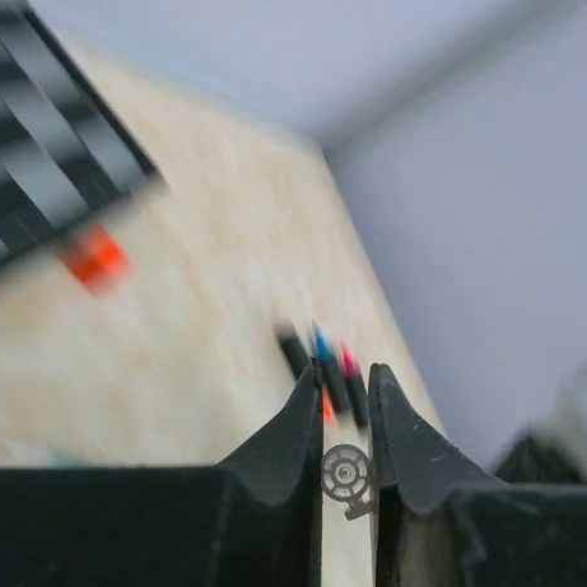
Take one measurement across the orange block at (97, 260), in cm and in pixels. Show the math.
Real size ≈ 3.6 cm
Edge pixels: (78, 280), (117, 242)
Apparent size = √((117 - 78)² + (280 - 242)²) = 54 px
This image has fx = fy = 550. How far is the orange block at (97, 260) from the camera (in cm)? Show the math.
Depth = focal length · real size / apparent size = 550 · 3.6 / 54 = 36.7 cm
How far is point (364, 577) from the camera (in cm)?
47.8
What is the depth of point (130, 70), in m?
0.520
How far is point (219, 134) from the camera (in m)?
0.608
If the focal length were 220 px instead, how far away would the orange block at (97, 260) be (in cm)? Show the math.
Depth = focal length · real size / apparent size = 220 · 3.6 / 54 = 14.7 cm
